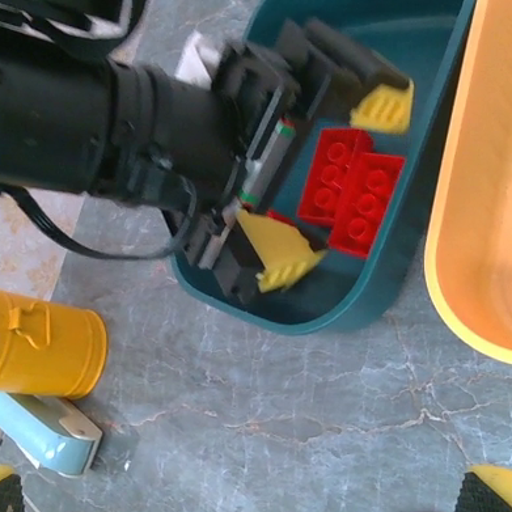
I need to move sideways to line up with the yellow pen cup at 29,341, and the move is 7.0 in left.
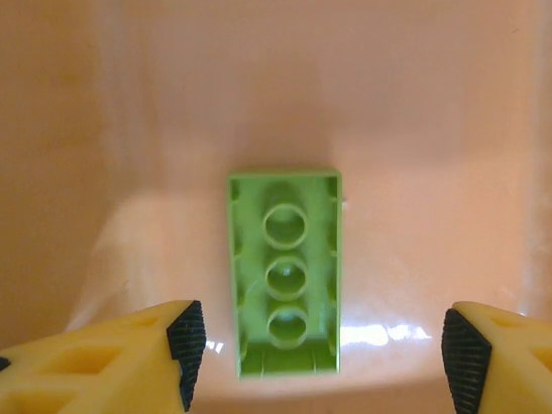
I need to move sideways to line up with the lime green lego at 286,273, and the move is 0.4 in left.
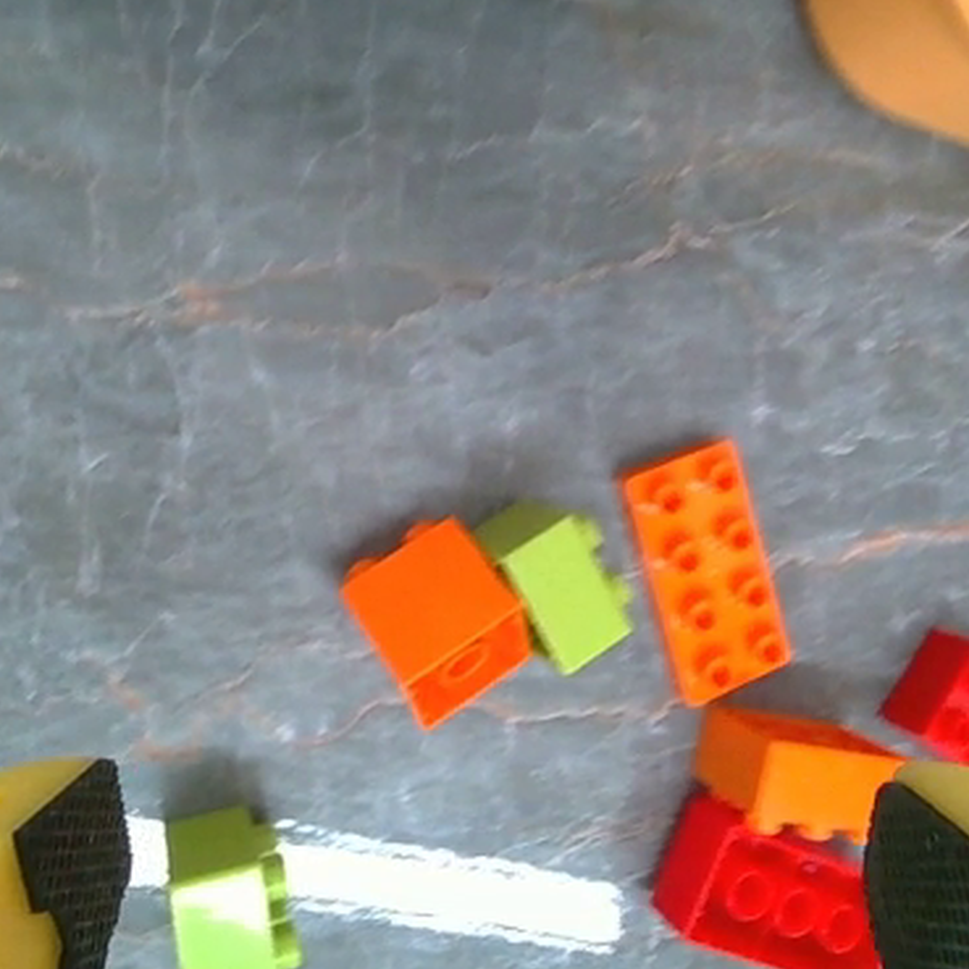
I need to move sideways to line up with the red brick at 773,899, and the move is 2.8 in right.
